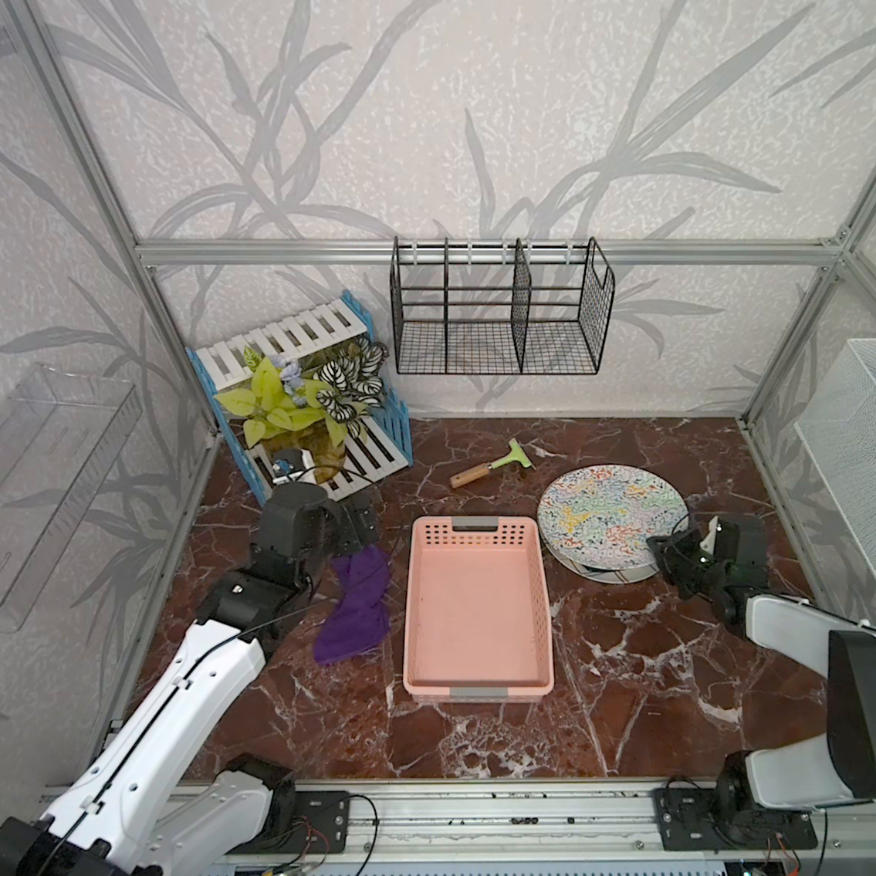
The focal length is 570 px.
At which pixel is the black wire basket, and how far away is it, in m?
(456, 308), 1.062 m
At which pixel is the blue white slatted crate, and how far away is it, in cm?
(215, 363), 92.6 cm
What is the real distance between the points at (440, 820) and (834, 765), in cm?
49.8
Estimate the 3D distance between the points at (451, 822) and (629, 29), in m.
1.08
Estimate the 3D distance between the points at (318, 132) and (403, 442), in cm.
54.4
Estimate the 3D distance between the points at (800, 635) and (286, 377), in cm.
77.2
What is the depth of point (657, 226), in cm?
95.5
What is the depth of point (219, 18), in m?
0.73
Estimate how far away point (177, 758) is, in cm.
44.8
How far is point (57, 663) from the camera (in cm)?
81.0
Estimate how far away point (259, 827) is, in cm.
62.4
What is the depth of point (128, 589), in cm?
98.3
